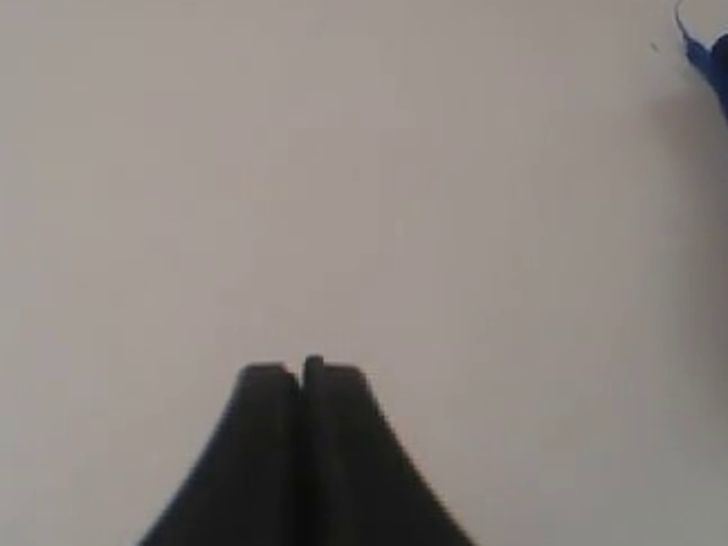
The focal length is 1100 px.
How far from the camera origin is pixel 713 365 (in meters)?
0.314

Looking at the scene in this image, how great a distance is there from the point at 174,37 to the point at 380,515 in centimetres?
31.5

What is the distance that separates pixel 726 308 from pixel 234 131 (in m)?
0.156

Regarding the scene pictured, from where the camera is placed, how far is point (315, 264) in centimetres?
31.7

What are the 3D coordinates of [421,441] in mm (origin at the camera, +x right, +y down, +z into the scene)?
(14, 41, 283)

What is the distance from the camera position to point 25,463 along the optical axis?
26.2cm

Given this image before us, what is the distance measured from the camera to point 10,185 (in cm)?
32.1

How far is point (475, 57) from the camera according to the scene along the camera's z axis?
1.295ft

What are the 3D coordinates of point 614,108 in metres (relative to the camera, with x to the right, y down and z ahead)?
(0.086, -0.057, 0.385)

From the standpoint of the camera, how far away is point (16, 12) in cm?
37.5

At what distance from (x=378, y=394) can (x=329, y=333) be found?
2.2 centimetres

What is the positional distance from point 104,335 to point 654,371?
147 millimetres

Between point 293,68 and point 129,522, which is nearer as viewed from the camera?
point 129,522

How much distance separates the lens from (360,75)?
0.379 m

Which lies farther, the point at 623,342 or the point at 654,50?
the point at 654,50

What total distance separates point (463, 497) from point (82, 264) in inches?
4.71

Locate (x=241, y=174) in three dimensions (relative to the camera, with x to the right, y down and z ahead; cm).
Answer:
(-3.8, -3.0, 33.7)

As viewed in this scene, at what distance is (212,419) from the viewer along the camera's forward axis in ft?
0.912

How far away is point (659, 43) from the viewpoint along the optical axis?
1.362 feet

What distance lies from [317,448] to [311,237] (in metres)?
0.227
